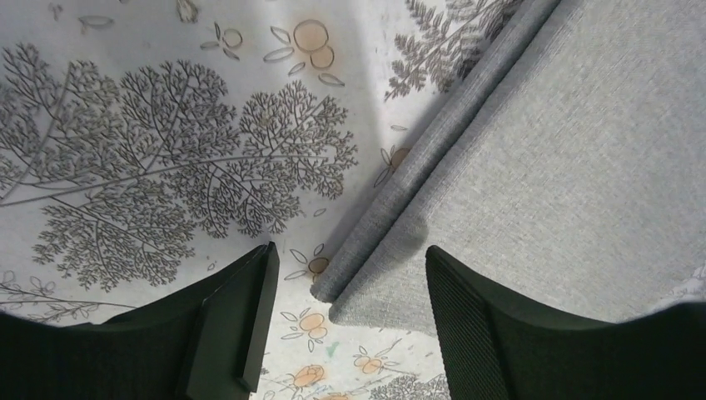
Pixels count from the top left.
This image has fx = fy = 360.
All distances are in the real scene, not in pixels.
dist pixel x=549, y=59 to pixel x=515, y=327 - 11.2 centimeters
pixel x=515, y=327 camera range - 6.5 centimeters
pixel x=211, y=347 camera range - 8.1 centimeters
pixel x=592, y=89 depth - 15.7 centimeters
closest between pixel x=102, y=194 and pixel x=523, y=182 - Pixel x=102, y=194
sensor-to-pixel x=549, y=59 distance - 13.4 centimeters
